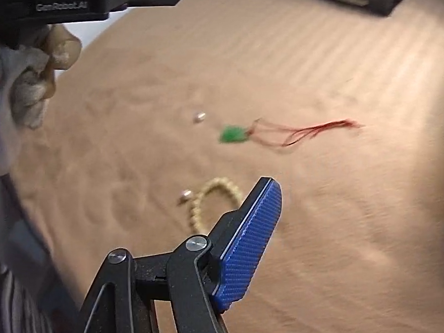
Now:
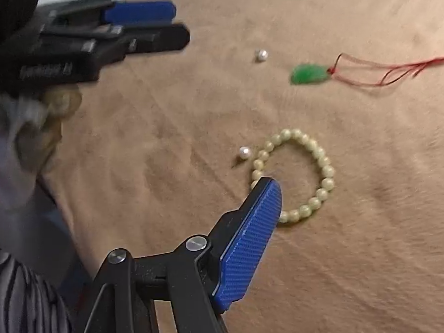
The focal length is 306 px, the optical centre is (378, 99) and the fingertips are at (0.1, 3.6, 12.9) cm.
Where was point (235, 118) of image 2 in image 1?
[179, 167]
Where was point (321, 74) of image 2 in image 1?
[242, 135]
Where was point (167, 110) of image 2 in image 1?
[127, 157]
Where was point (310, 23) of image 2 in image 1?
[238, 89]
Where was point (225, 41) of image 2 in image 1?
[173, 102]
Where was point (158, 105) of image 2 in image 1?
[120, 152]
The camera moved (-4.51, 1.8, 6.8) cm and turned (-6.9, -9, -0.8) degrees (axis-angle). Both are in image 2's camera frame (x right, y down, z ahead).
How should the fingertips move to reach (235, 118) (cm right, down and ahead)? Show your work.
Same point in image 1: (179, 167)
Lens distortion: too large to triangulate
Depth ≈ 22.1 cm
Right of the camera ≈ -11.3 cm
Down from the camera ≈ 1.5 cm
Offset = (right, down, depth) - fingertips = (-11.3, 1.5, 22.1) - (0.1, 3.6, 12.9) = (-11.4, -2.1, 9.2) cm
Is that point where the fingertips would close? no
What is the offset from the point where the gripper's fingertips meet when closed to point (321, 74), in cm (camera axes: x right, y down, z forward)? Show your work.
Same point in image 1: (242, 135)
Lens distortion: too large to triangulate
Depth ≈ 23.6 cm
Right of the camera = (x - centre x) * depth / focal length = (321 - 378) * 23.6 / 306 = -4.4 cm
Down from the camera = (y - centre y) * depth / focal length = (74 - 99) * 23.6 / 306 = -1.9 cm
Offset = (right, down, depth) - fingertips = (-4.4, -1.9, 23.6) - (0.1, 3.6, 12.9) = (-4.5, -5.5, 10.7) cm
Is that point where the fingertips would close? no
